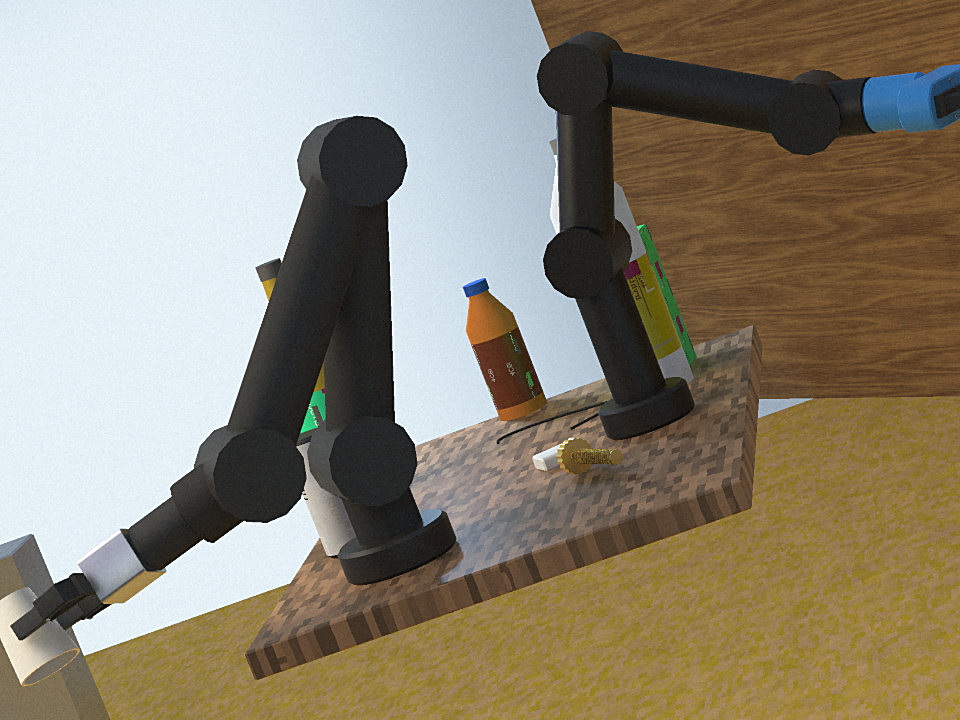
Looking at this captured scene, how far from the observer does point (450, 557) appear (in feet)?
9.623

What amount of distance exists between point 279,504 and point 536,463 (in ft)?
1.525

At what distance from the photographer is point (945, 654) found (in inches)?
207.97

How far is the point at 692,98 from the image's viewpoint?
3.112 m

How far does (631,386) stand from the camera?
3.181 m

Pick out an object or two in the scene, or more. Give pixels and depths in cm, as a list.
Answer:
- cup [37,645]: 286.0 cm

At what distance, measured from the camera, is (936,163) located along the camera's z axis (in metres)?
6.948

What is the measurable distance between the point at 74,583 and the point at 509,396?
86.7 cm

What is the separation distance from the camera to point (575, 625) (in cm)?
649.8

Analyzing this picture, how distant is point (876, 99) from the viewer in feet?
10.072

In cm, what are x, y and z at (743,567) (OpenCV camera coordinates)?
(57.3, 45.1, 643.5)

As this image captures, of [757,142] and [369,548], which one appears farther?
[757,142]

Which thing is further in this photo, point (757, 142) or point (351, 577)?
point (757, 142)

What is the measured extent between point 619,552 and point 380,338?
0.340 meters

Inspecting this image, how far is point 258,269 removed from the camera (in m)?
3.321

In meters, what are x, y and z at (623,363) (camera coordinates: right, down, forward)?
(0.154, 0.004, 3.177)

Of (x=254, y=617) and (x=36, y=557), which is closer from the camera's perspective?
(x=36, y=557)

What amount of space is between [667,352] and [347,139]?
0.595 m
